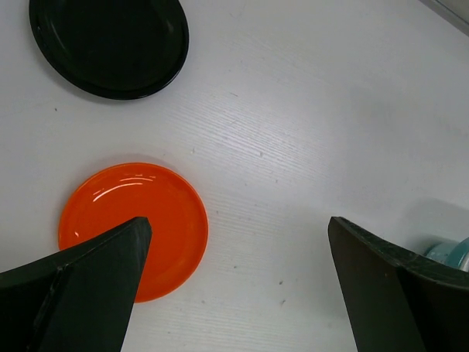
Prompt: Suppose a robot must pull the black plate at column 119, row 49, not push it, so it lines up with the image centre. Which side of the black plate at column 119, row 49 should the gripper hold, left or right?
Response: right

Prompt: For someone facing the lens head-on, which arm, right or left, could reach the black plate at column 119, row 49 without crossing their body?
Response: right

